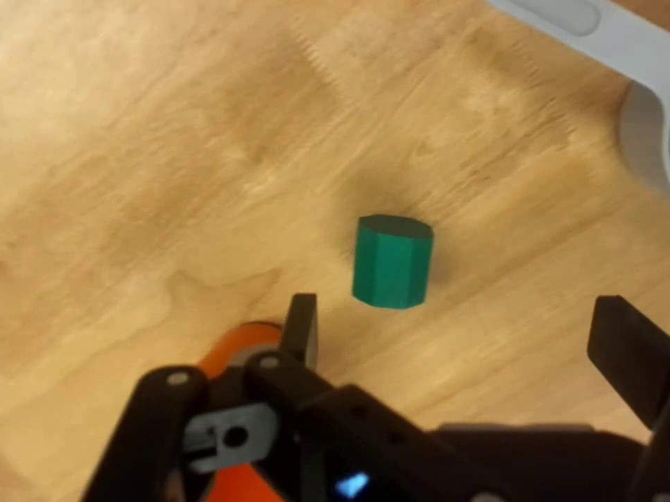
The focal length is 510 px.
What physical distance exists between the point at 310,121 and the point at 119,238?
0.410 ft

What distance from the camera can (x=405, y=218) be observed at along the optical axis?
271 millimetres

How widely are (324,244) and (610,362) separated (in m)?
0.164

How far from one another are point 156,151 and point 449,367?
202mm

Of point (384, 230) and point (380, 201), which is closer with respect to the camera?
point (384, 230)

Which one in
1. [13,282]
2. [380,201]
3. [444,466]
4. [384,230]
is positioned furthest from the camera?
[13,282]

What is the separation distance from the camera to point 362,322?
0.963ft

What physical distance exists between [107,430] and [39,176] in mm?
163

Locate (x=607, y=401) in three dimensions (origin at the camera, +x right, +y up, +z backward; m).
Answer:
(0.162, -0.090, -0.297)

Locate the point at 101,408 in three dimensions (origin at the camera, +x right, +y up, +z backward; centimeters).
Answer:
(-14.6, -9.9, -32.8)

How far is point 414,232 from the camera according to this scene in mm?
247

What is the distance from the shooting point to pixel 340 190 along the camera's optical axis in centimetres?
27.0

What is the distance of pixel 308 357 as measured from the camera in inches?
5.10

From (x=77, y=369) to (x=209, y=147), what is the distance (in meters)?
0.164

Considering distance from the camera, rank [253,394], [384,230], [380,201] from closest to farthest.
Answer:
[253,394], [384,230], [380,201]

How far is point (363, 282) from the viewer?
0.823 ft

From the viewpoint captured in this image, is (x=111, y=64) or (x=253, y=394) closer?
(x=253, y=394)

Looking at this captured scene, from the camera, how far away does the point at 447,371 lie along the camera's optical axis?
0.299 m

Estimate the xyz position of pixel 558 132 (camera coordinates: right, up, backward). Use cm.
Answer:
(11.1, 5.9, -25.1)

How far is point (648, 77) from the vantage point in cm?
18.5

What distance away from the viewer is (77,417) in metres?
0.332

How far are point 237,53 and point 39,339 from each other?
0.680ft

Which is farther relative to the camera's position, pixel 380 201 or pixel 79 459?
pixel 79 459
